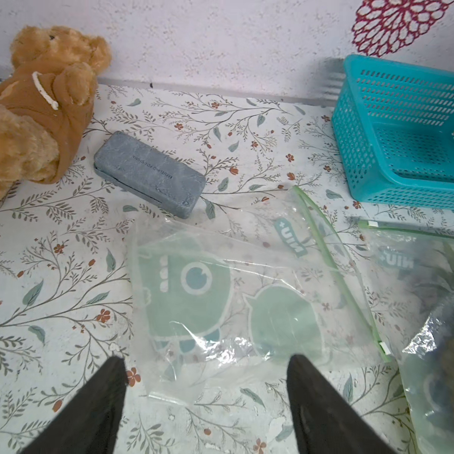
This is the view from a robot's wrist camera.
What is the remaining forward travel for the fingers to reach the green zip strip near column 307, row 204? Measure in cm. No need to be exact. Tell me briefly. It's 34 cm.
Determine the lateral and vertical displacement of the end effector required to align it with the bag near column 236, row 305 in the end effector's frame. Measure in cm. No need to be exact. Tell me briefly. You'd move 3 cm to the right and 16 cm down.
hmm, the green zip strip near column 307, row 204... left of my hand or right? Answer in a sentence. For the green zip strip near column 307, row 204, it's right.
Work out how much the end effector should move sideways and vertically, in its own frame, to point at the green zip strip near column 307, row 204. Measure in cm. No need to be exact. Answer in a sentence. The gripper should go 16 cm to the right and 8 cm down.
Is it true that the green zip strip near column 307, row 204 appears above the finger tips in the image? Yes.
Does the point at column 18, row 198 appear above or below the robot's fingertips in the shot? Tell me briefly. In the shot, the point at column 18, row 198 is above the robot's fingertips.
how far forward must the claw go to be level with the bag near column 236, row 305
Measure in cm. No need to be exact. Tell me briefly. 20 cm in the pointing direction.
